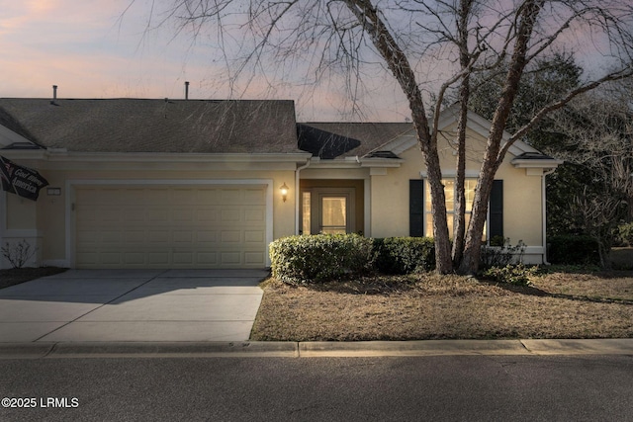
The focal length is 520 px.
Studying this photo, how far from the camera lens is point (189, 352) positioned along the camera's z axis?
6.34 metres

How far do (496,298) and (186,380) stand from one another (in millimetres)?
5829

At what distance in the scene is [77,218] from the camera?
1339cm

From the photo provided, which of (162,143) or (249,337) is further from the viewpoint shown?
(162,143)

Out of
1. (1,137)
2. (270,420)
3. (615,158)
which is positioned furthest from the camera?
(615,158)

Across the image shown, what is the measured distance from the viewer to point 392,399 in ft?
15.8

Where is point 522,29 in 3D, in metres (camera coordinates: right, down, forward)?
(3.84, -3.38, 9.62)

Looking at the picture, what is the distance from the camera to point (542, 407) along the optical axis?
462 cm

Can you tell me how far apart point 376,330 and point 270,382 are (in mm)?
2173

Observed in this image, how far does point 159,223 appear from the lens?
13.5m

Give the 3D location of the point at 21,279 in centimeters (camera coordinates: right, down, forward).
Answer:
(-645, 149, 1130)

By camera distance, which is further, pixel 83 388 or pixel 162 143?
pixel 162 143

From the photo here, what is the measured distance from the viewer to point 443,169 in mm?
14234

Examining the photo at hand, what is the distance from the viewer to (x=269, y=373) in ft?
18.2

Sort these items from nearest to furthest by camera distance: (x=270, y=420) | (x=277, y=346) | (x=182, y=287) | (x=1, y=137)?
(x=270, y=420), (x=277, y=346), (x=182, y=287), (x=1, y=137)

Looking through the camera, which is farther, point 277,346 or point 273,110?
point 273,110

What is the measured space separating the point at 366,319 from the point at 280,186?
648 centimetres

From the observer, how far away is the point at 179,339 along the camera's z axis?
666cm

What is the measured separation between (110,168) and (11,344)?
302 inches

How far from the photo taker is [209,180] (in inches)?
528

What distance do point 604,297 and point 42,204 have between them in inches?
511

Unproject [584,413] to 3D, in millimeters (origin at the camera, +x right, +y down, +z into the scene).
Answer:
(2320, 1758, 4484)

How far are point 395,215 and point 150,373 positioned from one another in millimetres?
9672
